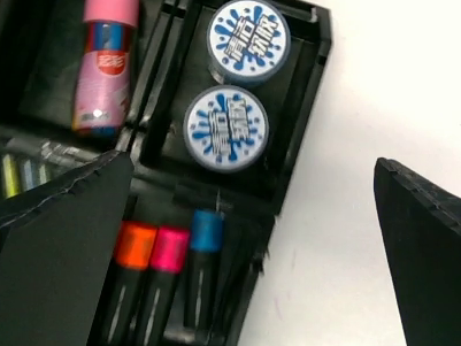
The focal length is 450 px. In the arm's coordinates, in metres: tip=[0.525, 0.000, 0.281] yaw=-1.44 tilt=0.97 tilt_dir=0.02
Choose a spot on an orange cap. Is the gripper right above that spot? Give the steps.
Orange cap: at (136, 239)
Spot straight below the gripper: (220, 155)
Offset right in the picture ≈ -0.067 m
Offset up in the picture ≈ -0.072 m
Picture right, in the arm's axes = (cos(yaw), sin(yaw)) = (cos(-1.44), sin(-1.44)) = (0.130, -0.991)
Picture up, in the arm's axes = (-sin(yaw), cos(yaw)) = (0.991, 0.130)
Move = offset right * picture right + offset up * picture up = -0.067 * (0.130, -0.991) + (-0.072) * (0.991, 0.130) = (-0.080, 0.057) m
Target = tip + move = (0.525, 0.000) + (-0.080, 0.057) = (0.445, 0.057) m
Distance to move = sqrt((-0.080)^2 + 0.057^2) = 0.098 m
Lined up (within 0.02 m)? 0.098 >= 0.02, so no
